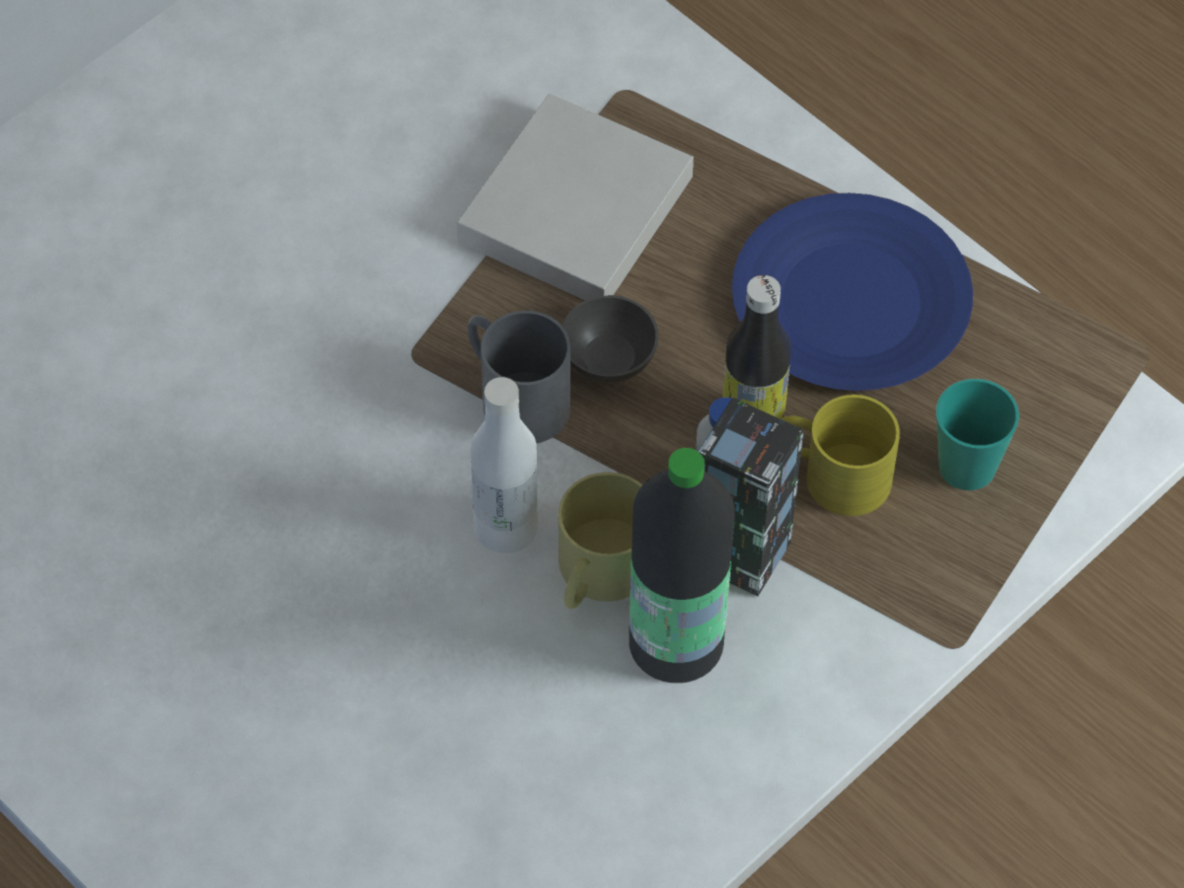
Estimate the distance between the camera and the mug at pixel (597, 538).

3.07 m

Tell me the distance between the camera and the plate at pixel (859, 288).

3.22 m

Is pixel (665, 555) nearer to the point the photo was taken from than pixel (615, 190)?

yes

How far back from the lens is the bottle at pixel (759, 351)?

2.99 m

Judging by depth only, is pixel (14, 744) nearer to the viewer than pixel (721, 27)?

yes

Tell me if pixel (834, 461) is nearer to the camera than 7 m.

yes

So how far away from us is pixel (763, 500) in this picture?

2.90 m

